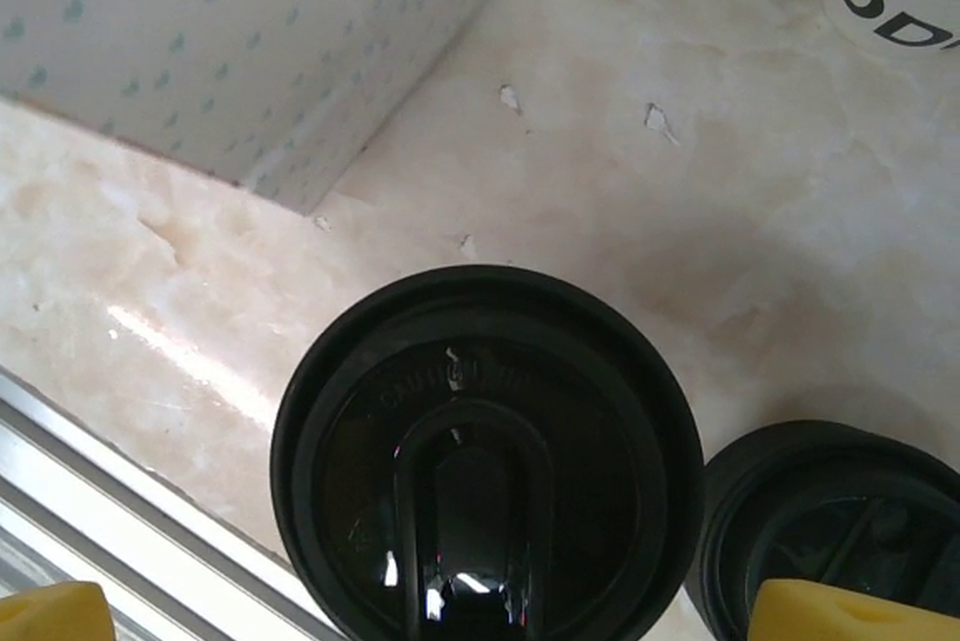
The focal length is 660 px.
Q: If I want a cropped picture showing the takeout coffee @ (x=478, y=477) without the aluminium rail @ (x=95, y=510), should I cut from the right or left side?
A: left
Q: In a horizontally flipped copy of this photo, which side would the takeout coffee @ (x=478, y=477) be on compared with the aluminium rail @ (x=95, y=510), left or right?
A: left
